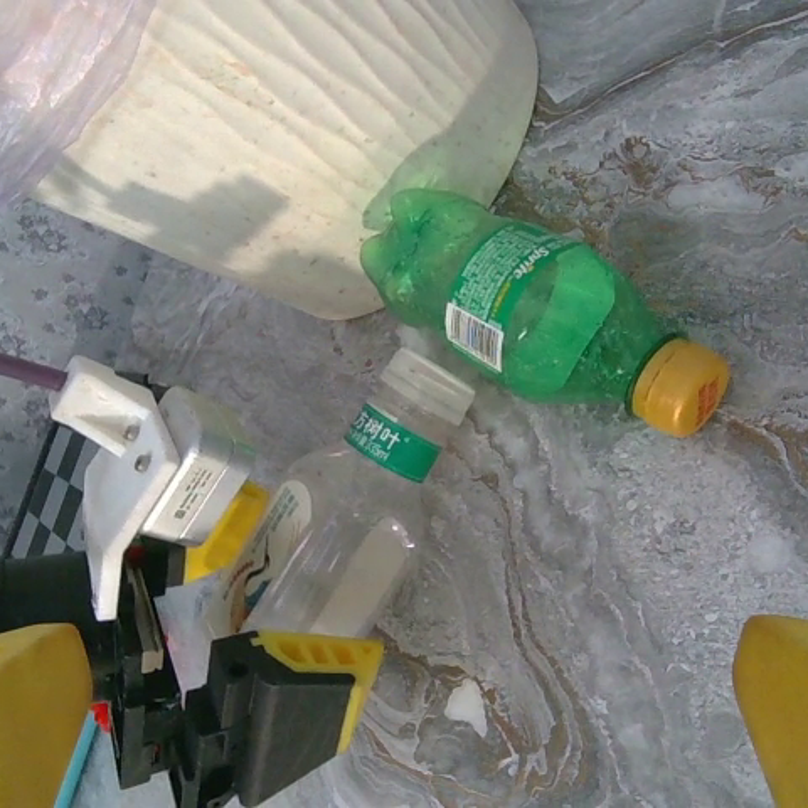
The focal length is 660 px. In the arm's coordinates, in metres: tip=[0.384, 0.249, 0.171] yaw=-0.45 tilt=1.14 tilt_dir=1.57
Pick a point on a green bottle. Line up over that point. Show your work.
Green bottle: pixel (551, 324)
Spot straight below the gripper: (771, 709)
Offset right in the image ~ -0.023 m
Offset up in the image ~ 0.121 m
Image right, in the arm's axes = (cos(yaw), sin(yaw)) = (cos(-0.45), sin(-0.45)) = (0.900, -0.435)
Image up, in the arm's axes = (-sin(yaw), cos(yaw)) = (0.435, 0.900)
Move = offset right * image right + offset up * image up = -0.023 * (0.900, -0.435) + 0.121 * (0.435, 0.900) = (0.032, 0.119) m
Target = tip + move = (0.384, 0.249) + (0.032, 0.119) = (0.416, 0.368) m
Length of the move = sqrt(0.032**2 + 0.119**2) = 0.123 m
Lined up before the move (within 0.02 m)? 0.123 >= 0.02, so no
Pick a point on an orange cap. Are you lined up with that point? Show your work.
Orange cap: pixel (682, 382)
Spot straight below the gripper: (771, 709)
Offset right in the image ~ 0.010 m, ignoring height (the point only appears left of the landing spot because of the viewpoint)
Offset up in the image ~ 0.090 m
Image right, in the arm's axes = (cos(yaw), sin(yaw)) = (cos(-0.45), sin(-0.45)) = (0.900, -0.435)
Image up, in the arm's axes = (-sin(yaw), cos(yaw)) = (0.435, 0.900)
Move = offset right * image right + offset up * image up = 0.010 * (0.900, -0.435) + 0.090 * (0.435, 0.900) = (0.048, 0.077) m
Target = tip + move = (0.384, 0.249) + (0.048, 0.077) = (0.432, 0.326) m
Length of the move = sqrt(0.048**2 + 0.077**2) = 0.091 m
Lined up (within 0.02 m)? 0.091 >= 0.02, so no
